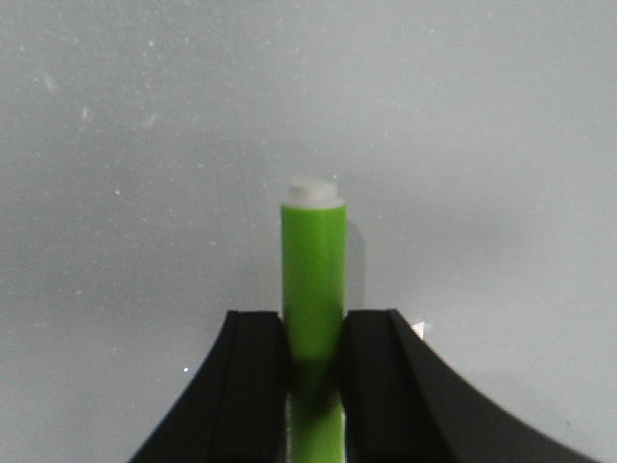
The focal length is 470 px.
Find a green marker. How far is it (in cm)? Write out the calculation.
Location: (313, 214)
Opposite edges: (284, 321), (341, 321)
Span in pixels = 341 - 284 = 57 px
Physical span ≈ 1.3 cm
Distance = focal length · physical span / span in pixels = 470 · 1.3 / 57 = 10.7 cm
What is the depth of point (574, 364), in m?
0.146
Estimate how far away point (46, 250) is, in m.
0.135
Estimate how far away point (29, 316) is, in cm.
13.8
